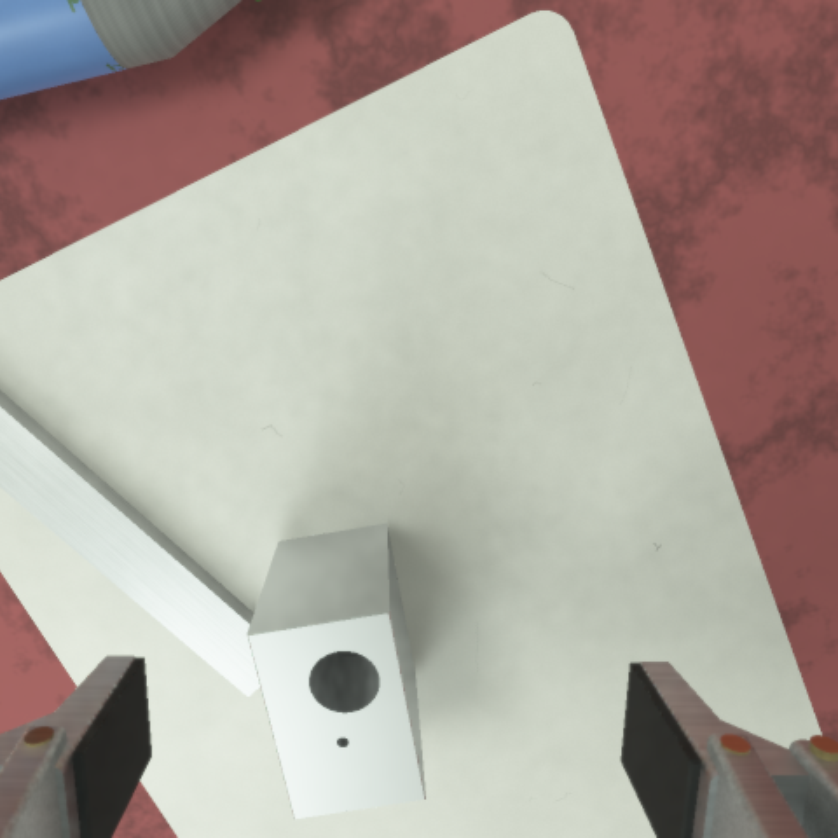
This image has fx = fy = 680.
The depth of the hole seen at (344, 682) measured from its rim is 1.3 inches.
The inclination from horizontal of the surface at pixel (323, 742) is 0°.
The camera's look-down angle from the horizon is 75°.
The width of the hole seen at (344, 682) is 0.9 inches.
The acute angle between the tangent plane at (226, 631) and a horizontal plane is 0°.
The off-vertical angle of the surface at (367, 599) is 0°.
